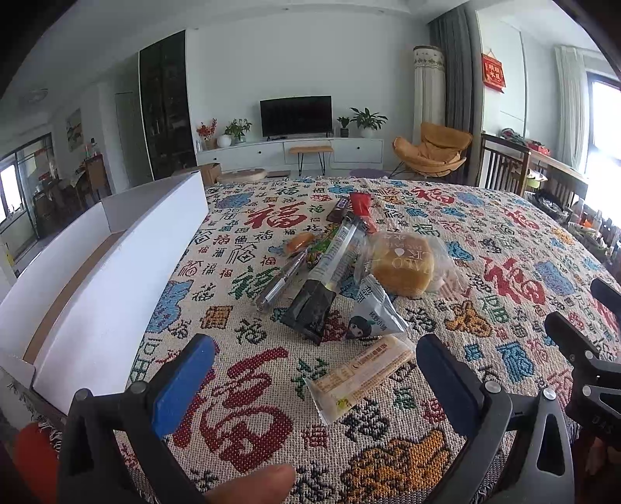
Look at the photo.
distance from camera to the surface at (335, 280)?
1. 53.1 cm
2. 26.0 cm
2
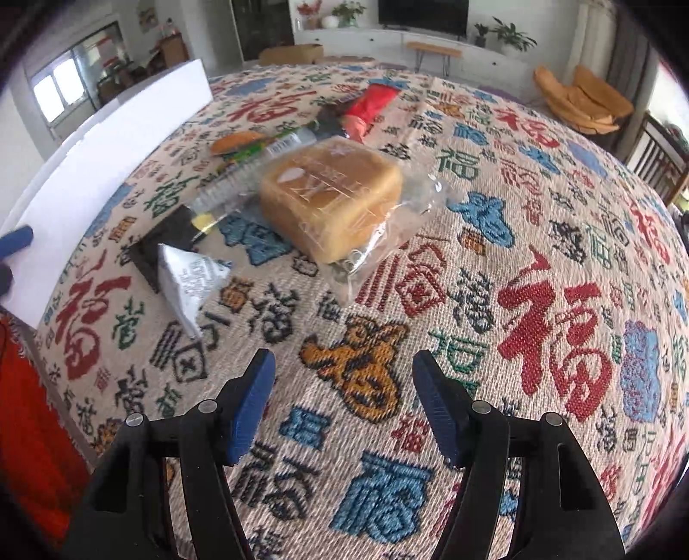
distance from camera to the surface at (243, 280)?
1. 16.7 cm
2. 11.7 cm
1
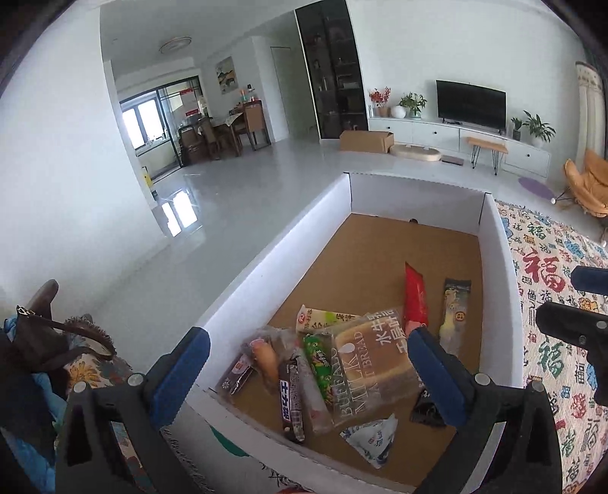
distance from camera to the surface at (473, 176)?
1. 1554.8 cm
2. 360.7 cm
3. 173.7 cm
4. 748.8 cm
3
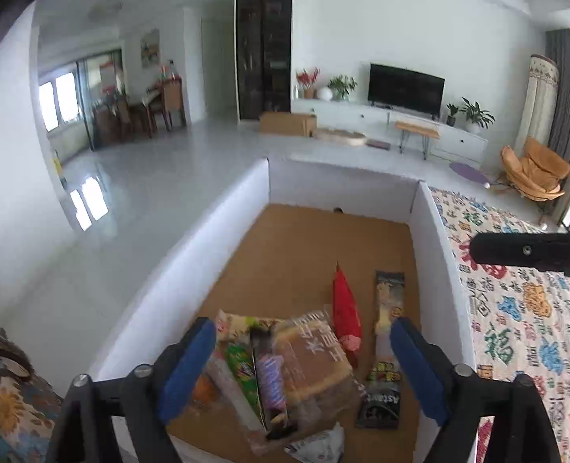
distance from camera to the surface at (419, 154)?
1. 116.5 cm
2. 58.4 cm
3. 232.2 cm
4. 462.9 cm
3
